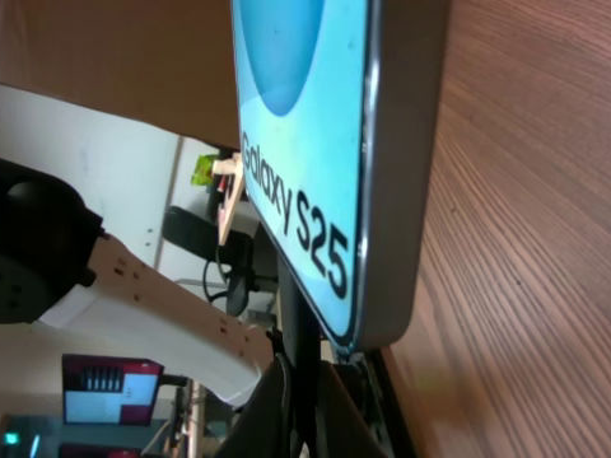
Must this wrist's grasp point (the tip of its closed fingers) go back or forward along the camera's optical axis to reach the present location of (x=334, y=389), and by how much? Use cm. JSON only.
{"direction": "back", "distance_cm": 2.0}

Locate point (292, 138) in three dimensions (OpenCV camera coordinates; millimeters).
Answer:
(-2, -13, 60)

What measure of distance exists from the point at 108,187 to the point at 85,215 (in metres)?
2.593

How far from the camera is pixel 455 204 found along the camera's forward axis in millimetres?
407

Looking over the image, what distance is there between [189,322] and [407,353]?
0.237 meters

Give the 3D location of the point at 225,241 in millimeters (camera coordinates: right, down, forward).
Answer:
(-480, 73, 2492)

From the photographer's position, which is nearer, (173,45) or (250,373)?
(250,373)

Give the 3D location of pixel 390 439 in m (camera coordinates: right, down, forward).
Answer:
(0.084, 0.209, 0.409)

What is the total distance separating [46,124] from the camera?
2402 millimetres

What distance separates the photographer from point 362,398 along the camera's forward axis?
0.444 metres

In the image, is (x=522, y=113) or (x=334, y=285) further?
(x=522, y=113)

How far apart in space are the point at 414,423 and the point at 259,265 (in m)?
2.222

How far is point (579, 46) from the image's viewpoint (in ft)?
1.005

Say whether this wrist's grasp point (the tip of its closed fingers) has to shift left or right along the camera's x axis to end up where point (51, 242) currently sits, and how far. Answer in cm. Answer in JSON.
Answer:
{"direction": "left", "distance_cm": 15.8}

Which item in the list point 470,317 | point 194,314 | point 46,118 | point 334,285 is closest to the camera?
point 334,285

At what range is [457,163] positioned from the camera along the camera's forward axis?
0.413 meters

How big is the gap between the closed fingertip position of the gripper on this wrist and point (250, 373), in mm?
281

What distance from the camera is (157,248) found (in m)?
2.866

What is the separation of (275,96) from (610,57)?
32.0 centimetres

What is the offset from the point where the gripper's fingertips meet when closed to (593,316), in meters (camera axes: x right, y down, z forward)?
(0.187, 0.022, 0.170)

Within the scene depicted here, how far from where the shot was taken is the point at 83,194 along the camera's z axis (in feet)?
8.604

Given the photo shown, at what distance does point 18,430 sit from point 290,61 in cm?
381.4

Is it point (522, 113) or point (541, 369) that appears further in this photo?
point (522, 113)

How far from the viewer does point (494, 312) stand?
13.36 inches

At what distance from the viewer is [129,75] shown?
0.706 metres

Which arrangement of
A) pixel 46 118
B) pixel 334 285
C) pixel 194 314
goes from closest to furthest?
pixel 334 285, pixel 194 314, pixel 46 118

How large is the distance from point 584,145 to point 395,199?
31.7 cm
